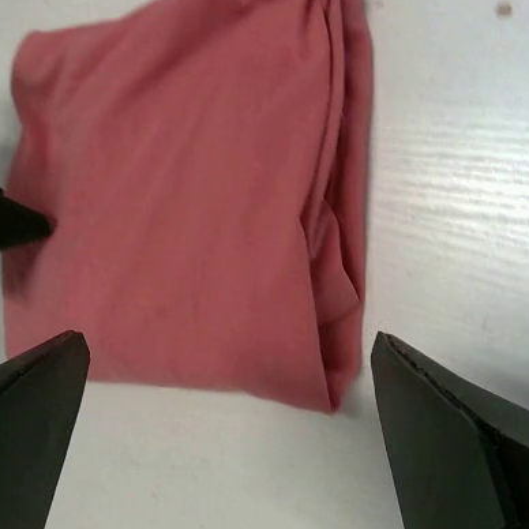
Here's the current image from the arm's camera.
Operator: The fabric at (191, 153) is how far from the camera, in mm? Format: JSON
Robot: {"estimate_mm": 274}
Operator: Is the fabric at (191, 153) left or right of the gripper, and by how much, in mm? Format: JSON Positive means right.
Robot: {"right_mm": -25}
